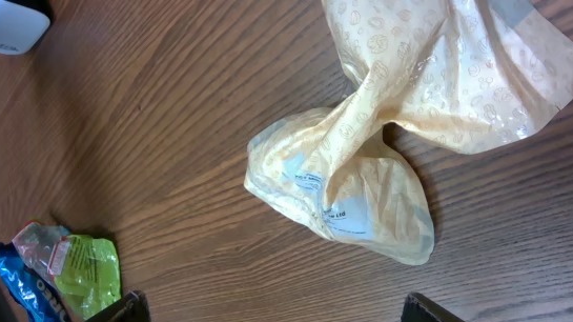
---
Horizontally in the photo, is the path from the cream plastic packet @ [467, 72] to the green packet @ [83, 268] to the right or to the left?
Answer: left
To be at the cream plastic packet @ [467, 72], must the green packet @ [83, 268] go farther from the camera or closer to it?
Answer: closer
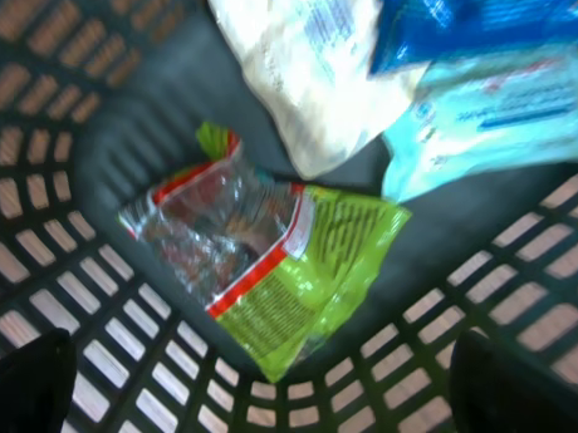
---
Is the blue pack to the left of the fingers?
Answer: no
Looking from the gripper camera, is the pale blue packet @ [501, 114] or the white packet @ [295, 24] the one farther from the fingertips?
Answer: the pale blue packet
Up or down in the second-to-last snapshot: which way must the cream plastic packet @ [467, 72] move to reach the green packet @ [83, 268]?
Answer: down
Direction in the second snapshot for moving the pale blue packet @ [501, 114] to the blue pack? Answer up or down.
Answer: up
